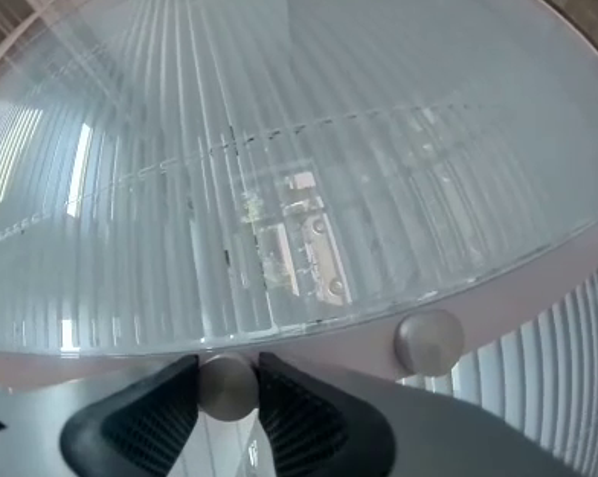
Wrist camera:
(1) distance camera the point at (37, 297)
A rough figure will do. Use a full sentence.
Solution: The estimated depth of the point at (37, 297) from the camera is 11 cm.
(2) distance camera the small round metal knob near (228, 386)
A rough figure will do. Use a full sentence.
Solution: The estimated depth of the small round metal knob near (228, 386) from the camera is 10 cm.
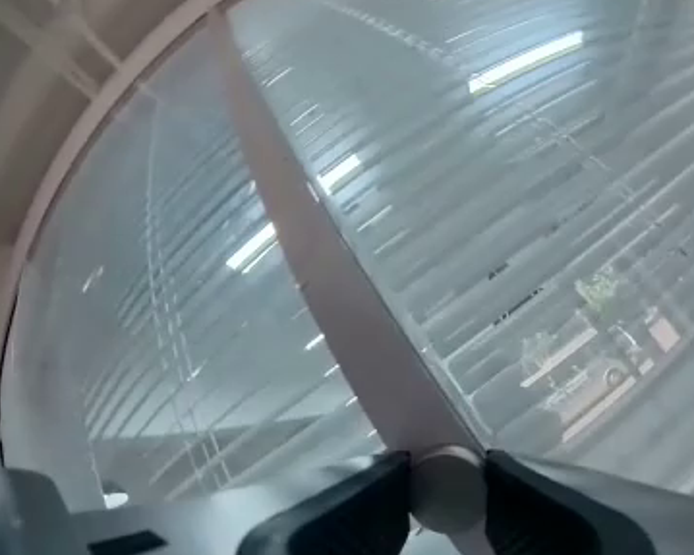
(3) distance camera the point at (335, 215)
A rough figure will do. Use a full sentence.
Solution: The estimated depth of the point at (335, 215) from the camera is 17 cm.
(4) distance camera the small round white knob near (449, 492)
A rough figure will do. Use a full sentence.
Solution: The estimated depth of the small round white knob near (449, 492) from the camera is 9 cm.
